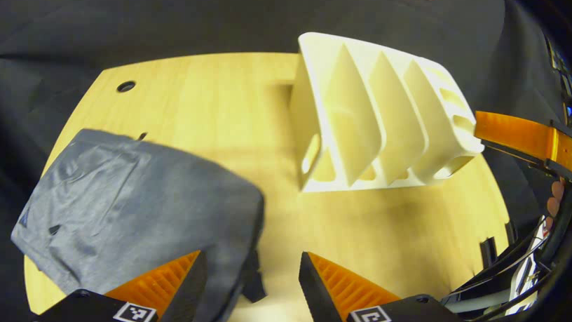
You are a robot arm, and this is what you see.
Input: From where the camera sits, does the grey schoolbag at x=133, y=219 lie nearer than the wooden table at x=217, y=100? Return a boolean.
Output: true
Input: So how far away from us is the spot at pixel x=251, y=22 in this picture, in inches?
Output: 20.2in
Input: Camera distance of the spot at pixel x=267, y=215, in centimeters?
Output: 32.5cm
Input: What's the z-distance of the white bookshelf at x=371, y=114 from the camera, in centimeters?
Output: 30.2cm
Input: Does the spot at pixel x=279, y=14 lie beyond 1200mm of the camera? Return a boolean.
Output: false
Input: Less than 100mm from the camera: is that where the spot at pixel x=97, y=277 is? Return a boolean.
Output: false
